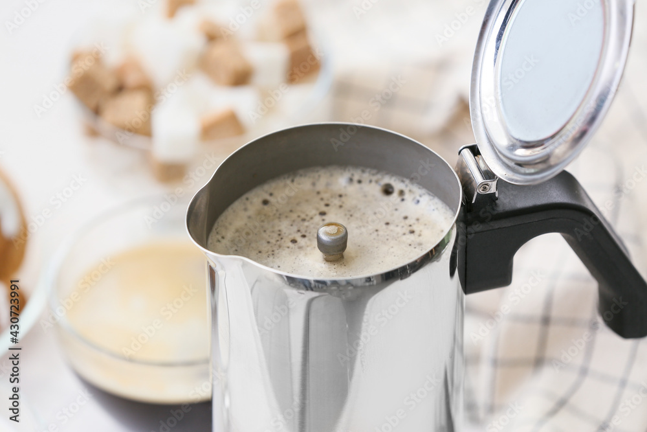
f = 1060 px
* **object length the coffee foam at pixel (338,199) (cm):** 7.2
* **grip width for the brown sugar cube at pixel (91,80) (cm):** 1.9
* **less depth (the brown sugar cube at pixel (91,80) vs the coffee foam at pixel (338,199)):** coffee foam
